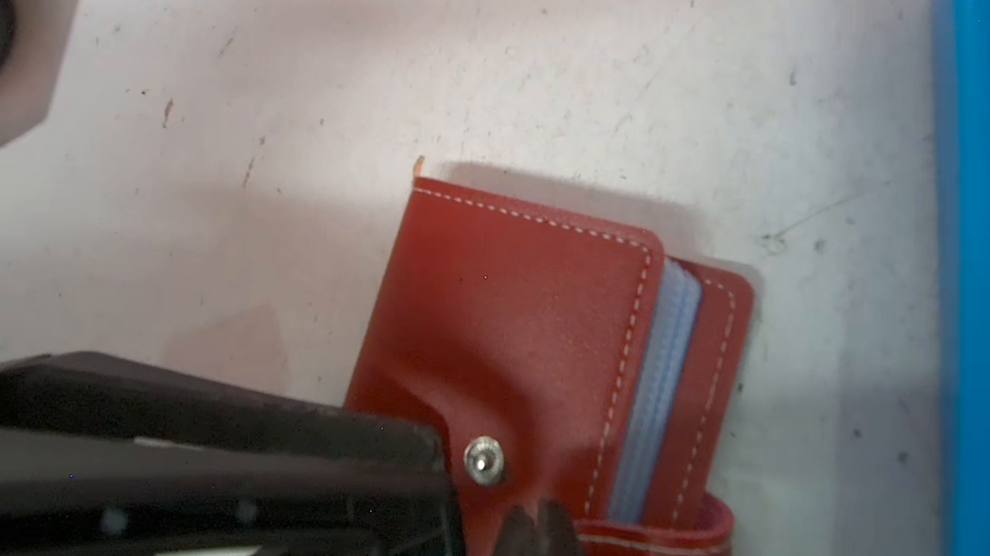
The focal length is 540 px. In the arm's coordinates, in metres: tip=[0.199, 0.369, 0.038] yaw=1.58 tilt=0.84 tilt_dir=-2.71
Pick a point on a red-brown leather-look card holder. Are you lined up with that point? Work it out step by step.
Red-brown leather-look card holder: pixel (509, 323)
Going straight down, the gripper lands at: (572, 503)
Gap right in the picture ≈ -0.008 m
Gap up in the picture ≈ 0.036 m
Picture right, in the arm's axes = (cos(yaw), sin(yaw)) = (cos(1.58), sin(1.58)) = (-0.009, 1.000)
Picture up, in the arm's axes = (-sin(yaw), cos(yaw)) = (-1.000, -0.009)
Move = gap right · picture right + gap up · picture up = -0.008 · (-0.009, 1.000) + 0.036 · (-1.000, -0.009) = (-0.036, -0.008) m
Goal = tip + move = (0.199, 0.369) + (-0.036, -0.008) = (0.163, 0.361) m
Distance to move = √((-0.036)² + (-0.008)²) = 0.037 m
Lined up (within 0.02 m)? 0.037 ≥ 0.02, so no
